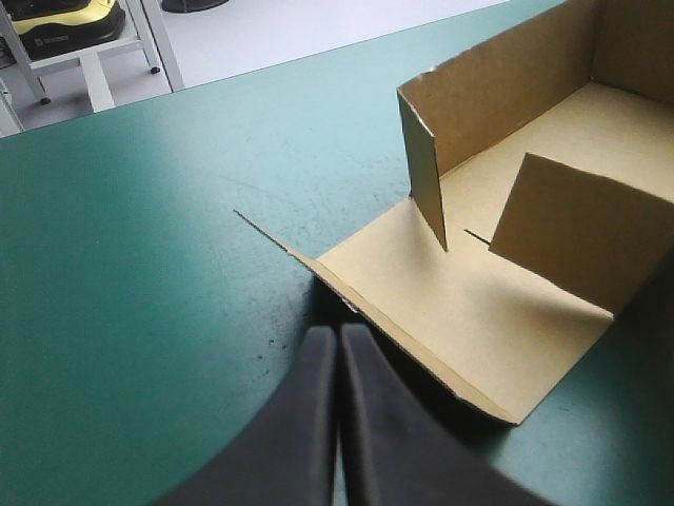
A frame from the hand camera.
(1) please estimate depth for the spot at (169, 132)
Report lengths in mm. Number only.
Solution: 579
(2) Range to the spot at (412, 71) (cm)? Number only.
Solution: 64.7
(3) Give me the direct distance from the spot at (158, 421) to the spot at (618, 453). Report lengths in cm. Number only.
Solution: 25.7
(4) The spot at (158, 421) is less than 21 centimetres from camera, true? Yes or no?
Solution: no
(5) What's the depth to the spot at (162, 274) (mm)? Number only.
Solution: 407
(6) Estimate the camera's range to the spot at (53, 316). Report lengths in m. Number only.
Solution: 0.383
